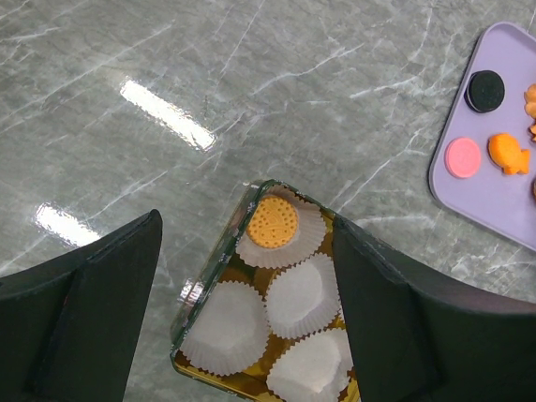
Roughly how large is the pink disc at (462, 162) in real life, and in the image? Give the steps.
Physical size: about 4.4 cm
Edge pixels: (462, 138), (462, 178)
Size in pixels = 178 - 138 = 40 px
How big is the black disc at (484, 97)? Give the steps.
Physical size: about 4.6 cm
Edge pixels: (484, 70), (484, 112)
Size in pixels = 112 - 70 = 42 px
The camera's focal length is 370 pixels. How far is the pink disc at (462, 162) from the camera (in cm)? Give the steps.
Depth = focal length * physical size / size in pixels = 370 * 4.4 / 40 = 40.7 cm
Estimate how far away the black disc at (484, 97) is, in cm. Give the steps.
Depth = focal length * physical size / size in pixels = 370 * 4.6 / 42 = 40.5 cm
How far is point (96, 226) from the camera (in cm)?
31.5
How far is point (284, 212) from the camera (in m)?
0.338
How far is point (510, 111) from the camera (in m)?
0.420
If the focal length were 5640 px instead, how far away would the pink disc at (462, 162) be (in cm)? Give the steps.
Depth = focal length * physical size / size in pixels = 5640 * 4.4 / 40 = 620.4 cm
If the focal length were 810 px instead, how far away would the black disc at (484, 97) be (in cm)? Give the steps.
Depth = focal length * physical size / size in pixels = 810 * 4.6 / 42 = 88.7 cm
